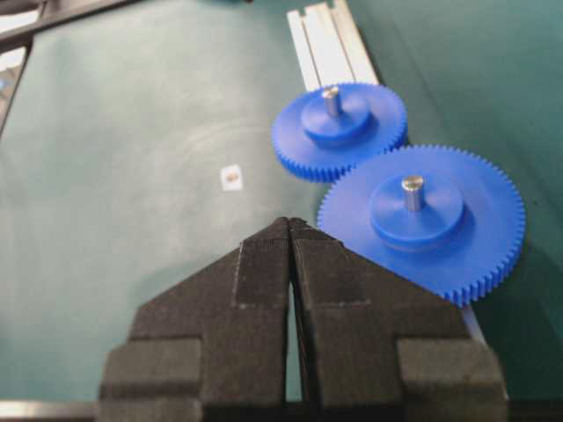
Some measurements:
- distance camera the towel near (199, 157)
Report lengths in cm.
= not in the image
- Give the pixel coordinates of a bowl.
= no bowl visible
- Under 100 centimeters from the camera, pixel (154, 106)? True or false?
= true
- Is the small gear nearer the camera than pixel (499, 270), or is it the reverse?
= pixel (499, 270)
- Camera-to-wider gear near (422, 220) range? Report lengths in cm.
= 32.8
